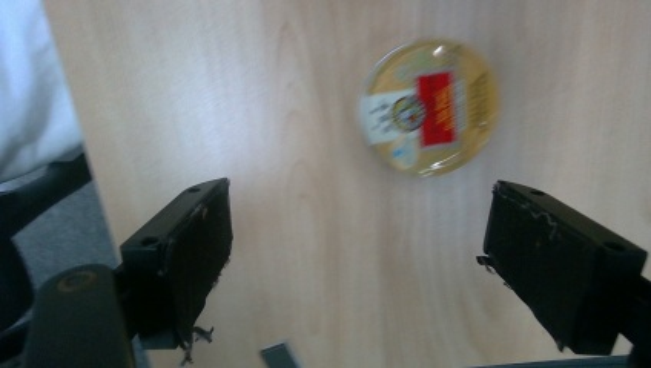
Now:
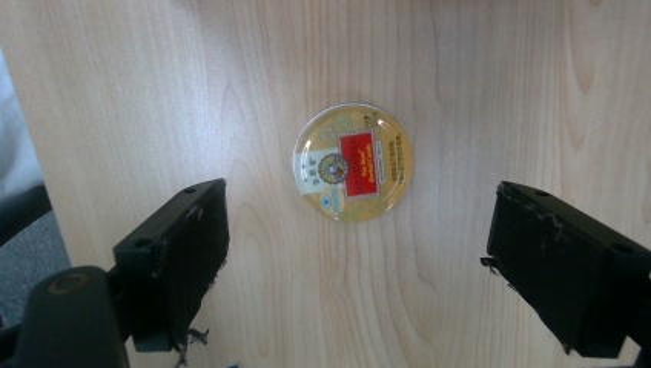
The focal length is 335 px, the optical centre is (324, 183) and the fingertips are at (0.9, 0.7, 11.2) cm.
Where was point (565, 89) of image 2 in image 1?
out of view
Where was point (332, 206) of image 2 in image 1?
[404, 158]
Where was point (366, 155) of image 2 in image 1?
[445, 98]
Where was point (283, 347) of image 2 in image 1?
[335, 323]
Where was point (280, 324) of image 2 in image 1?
[333, 297]
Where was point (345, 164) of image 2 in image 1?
[422, 108]
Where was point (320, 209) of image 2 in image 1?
[389, 162]
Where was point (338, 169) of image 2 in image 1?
[412, 114]
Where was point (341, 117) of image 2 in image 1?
[417, 54]
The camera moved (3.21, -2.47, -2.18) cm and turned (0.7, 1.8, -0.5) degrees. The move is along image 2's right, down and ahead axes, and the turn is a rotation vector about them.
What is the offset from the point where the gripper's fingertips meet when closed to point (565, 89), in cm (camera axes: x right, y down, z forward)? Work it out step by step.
In image 1: out of view, so can't triangulate
Depth by eye ≈ 21.0 cm
Right of the camera ≈ 15.3 cm
Down from the camera ≈ -6.0 cm
Offset = (right, down, depth) - fingertips = (15.3, -6.0, 21.0) - (0.9, 0.7, 11.2) = (14.4, -6.7, 9.8) cm
Between the fingers? no
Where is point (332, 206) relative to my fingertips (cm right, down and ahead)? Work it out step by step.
In image 1: (404, 158)
Lens distortion: small
Corrected for the turn = (404, 158) rotated by (-0.7, -1.8, 0.5) degrees = (393, 163)
Parallax in x = 393 - 332 = 61 px
Pixels from centre = 393 - 324 = 69 px
Depth = (focal length * move right - pixels from centre * move ahead) / parallax = (335 * 3.21 - 69 * (-2.18)) / 61 = (1075.35 - (-150.42)) / 61 = 1225.77 / 61 = 20.1 cm
Right of the camera = (x - centre x) * depth / focal length = (332 - 324) * 20.1 / 335 = 0.5 cm
Down from the camera = (y - centre y) * depth / focal length = (206 - 183) * 20.1 / 335 = 1.4 cm
Offset = (right, down, depth) - fingertips = (0.5, 1.4, 20.1) - (0.9, 0.7, 11.2) = (-0.4, 0.7, 8.9) cm
Between the fingers? no
